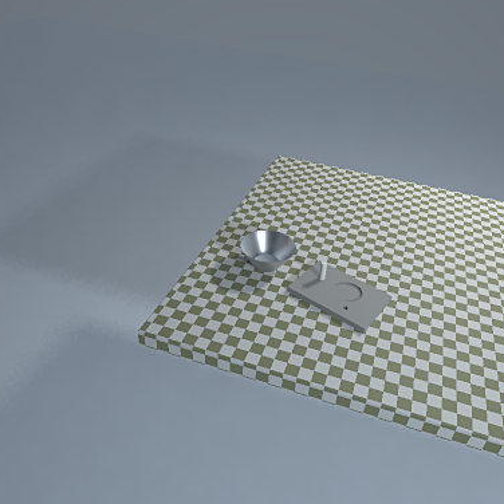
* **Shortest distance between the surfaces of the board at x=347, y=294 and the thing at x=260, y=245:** 3.3 cm
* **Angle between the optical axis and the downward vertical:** 54°
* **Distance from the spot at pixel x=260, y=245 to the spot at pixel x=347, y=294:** 17.9 cm
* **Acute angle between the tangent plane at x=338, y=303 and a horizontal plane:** 4°
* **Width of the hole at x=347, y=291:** 4.8 cm
